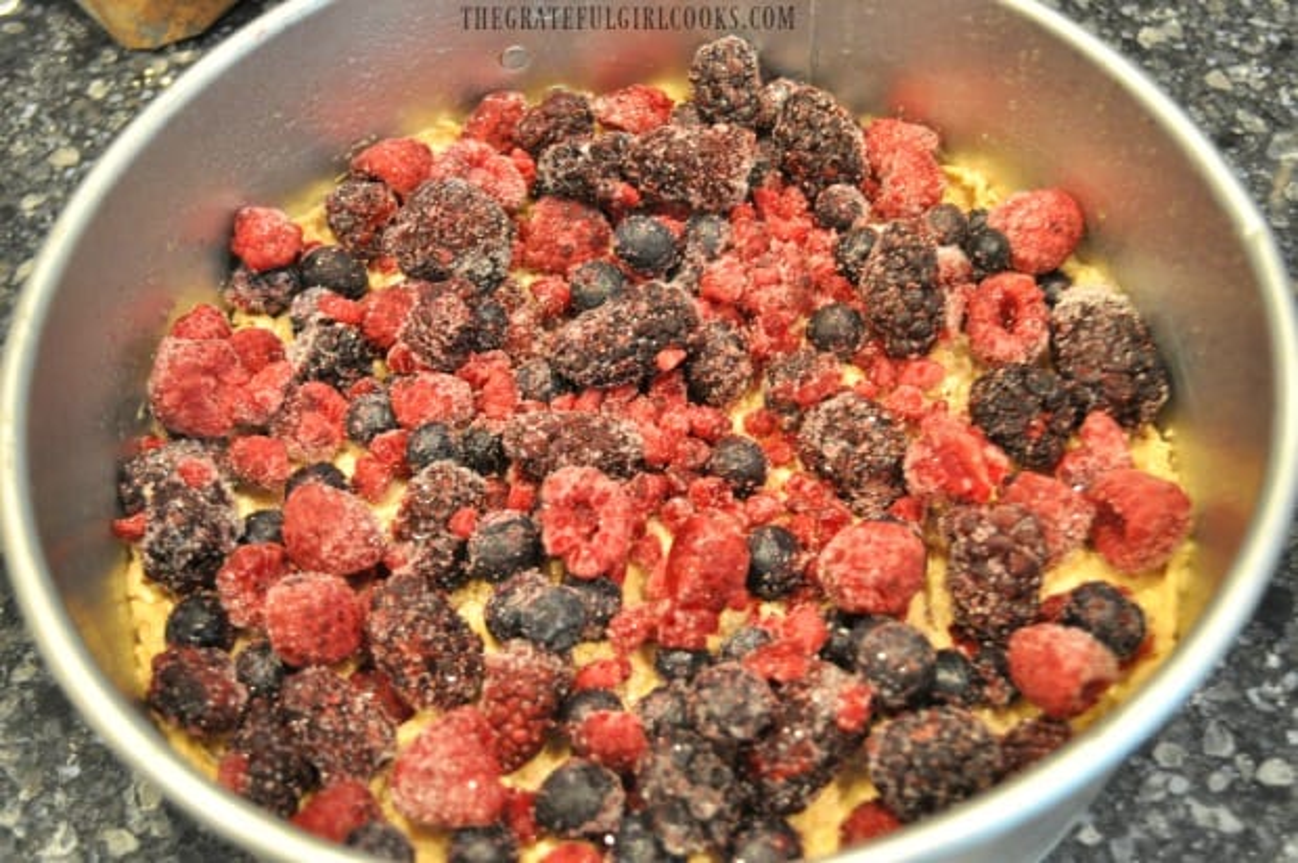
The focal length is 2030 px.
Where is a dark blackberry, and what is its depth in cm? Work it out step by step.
Pixel: (624, 336)
Opposite edges: (557, 369), (694, 302)
Size in pixels = √((694 - 557)² + (369 - 302)²) = 153 px
Physical size ≈ 3.2 cm
Depth = focal length × physical size / size in pixels = 2030 × 3.2 / 153 = 42.5 cm
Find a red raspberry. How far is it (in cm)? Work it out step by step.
Pixel: (451, 773)
Opposite edges: (428, 826), (476, 709)
Size in pixels = √((476 - 428)² + (826 - 709)²) = 126 px
Physical size ≈ 2.3 cm
Depth = focal length × physical size / size in pixels = 2030 × 2.3 / 126 = 37.1 cm
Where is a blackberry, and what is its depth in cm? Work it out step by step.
Pixel: (932, 761)
Opposite edges: (869, 773), (997, 744)
Size in pixels = √((997 - 869)² + (773 - 744)²) = 131 px
Physical size ≈ 2.4 cm
Depth = focal length × physical size / size in pixels = 2030 × 2.4 / 131 = 37.2 cm
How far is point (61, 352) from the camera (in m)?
0.417
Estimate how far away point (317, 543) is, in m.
0.409
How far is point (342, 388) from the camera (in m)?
0.450
